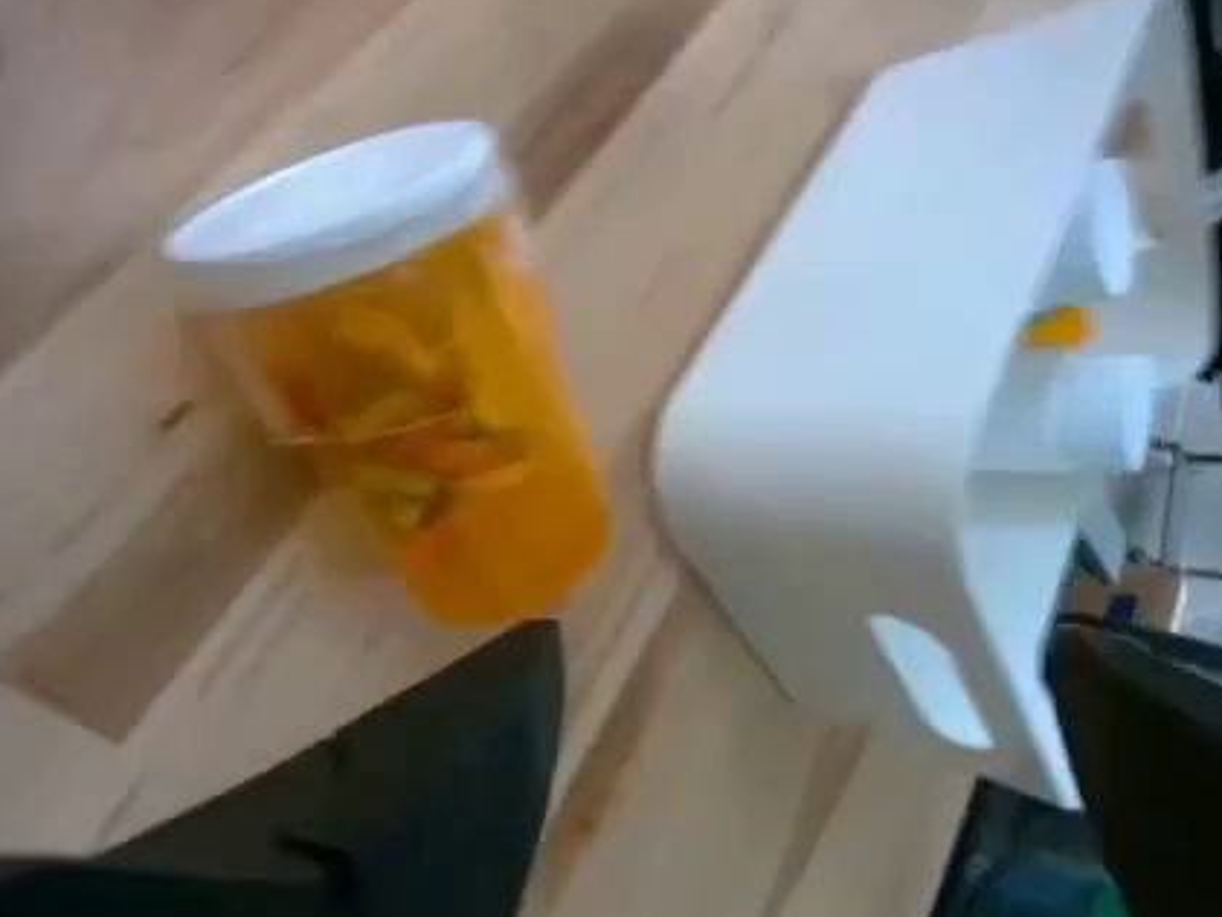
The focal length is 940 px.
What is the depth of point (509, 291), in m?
0.13
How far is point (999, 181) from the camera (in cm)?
20.9
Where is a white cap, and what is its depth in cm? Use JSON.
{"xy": [320, 224], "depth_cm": 11.1}
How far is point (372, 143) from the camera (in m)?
0.14
